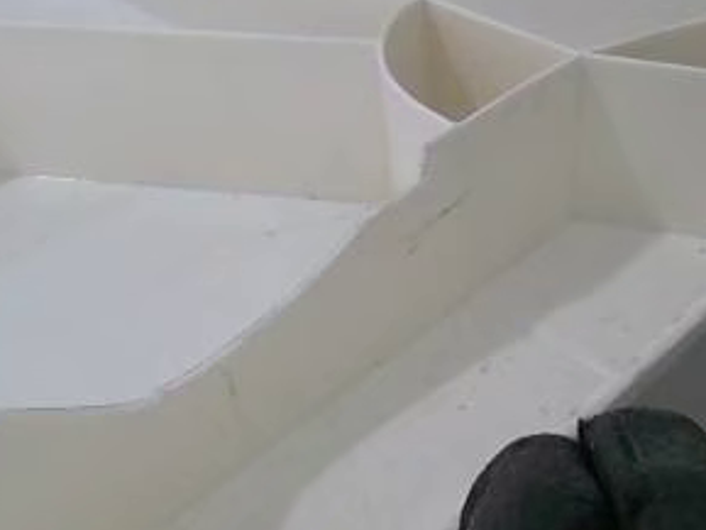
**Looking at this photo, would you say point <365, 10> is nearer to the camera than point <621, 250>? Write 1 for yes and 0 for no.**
0

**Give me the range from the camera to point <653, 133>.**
187 mm

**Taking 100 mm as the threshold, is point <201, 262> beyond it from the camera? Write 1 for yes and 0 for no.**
1

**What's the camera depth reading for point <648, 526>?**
69 mm

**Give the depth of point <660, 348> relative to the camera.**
118 mm

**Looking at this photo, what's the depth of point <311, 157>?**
219 mm

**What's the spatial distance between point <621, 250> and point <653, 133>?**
23 mm

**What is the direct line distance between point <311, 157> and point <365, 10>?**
39 mm

